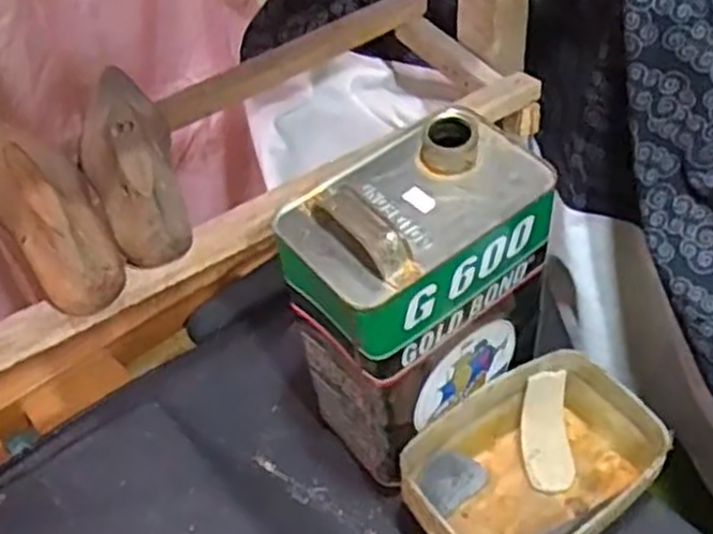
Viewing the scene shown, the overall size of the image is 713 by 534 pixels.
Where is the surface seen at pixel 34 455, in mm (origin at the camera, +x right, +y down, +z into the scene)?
(-269, 157, 702)

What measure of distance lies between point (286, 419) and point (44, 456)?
0.204 metres

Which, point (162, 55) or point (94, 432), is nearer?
point (94, 432)

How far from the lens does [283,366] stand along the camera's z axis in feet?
2.511

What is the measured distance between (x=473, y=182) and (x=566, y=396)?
0.764ft

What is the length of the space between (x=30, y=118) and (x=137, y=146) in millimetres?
423

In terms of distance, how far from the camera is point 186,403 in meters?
0.735

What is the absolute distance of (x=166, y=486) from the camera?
0.671 meters

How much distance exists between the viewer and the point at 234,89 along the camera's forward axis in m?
0.792

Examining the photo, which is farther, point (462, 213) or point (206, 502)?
point (206, 502)

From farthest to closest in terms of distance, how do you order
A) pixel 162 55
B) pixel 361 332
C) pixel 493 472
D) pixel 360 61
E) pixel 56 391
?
pixel 162 55
pixel 360 61
pixel 56 391
pixel 493 472
pixel 361 332

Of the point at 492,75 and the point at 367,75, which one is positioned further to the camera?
the point at 367,75

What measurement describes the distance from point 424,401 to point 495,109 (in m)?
0.262

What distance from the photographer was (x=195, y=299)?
0.807 meters

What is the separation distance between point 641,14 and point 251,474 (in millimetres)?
478

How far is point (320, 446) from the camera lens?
0.738 meters

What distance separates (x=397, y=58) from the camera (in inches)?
38.05

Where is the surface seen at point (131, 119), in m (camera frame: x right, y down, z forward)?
(-0.165, -0.108, 0.616)

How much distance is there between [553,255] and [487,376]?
289mm

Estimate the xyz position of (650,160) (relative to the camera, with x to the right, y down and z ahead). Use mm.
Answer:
(244, -88, 691)

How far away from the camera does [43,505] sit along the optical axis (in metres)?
0.671

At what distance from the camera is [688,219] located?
70.8 cm

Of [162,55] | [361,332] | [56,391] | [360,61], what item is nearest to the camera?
[361,332]
